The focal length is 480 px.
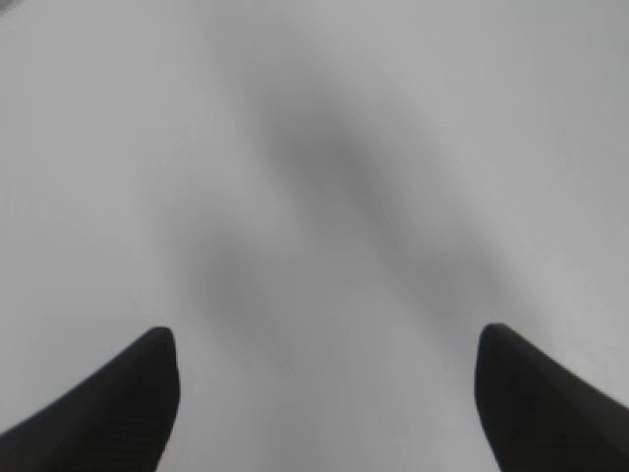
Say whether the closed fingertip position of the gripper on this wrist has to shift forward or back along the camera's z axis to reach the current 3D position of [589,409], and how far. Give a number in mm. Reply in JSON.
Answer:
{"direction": "back", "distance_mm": 38}

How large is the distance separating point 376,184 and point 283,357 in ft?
0.351

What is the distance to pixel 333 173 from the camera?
26.7 centimetres

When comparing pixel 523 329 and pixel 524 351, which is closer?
pixel 524 351

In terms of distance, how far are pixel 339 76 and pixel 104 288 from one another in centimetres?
19.9

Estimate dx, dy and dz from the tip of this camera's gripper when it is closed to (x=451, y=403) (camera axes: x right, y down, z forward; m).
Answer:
(0.061, 0.053, 0.108)

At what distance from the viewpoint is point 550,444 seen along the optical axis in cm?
8.6

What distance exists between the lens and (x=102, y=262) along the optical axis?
31.7cm

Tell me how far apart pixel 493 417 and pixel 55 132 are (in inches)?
13.74

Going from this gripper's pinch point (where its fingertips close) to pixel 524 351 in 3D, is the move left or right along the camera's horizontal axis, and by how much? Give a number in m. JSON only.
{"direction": "right", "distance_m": 0.041}

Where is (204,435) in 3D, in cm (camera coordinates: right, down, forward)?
(-6.4, 12.1, 27.6)

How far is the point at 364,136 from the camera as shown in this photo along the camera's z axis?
26.4 cm

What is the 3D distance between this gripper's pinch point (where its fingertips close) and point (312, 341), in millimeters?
143

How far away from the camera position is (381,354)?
0.244 meters

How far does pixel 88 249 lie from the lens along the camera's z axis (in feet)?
1.058

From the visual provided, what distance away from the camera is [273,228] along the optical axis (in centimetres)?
27.6

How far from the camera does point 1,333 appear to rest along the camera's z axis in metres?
0.341

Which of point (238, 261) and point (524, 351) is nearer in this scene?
point (524, 351)

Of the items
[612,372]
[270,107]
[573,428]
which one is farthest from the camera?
[270,107]

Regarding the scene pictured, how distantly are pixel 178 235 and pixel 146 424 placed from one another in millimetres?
205

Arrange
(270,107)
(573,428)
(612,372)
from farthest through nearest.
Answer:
(270,107), (612,372), (573,428)

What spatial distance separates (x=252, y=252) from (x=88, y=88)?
0.178 metres

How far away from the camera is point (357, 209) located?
0.260m

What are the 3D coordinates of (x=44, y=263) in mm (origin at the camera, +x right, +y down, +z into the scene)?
(-188, 28, 335)

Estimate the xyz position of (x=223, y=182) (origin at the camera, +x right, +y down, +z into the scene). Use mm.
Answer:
(-57, -24, 291)

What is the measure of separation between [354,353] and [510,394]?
0.504 ft

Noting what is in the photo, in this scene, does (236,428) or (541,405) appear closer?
(541,405)
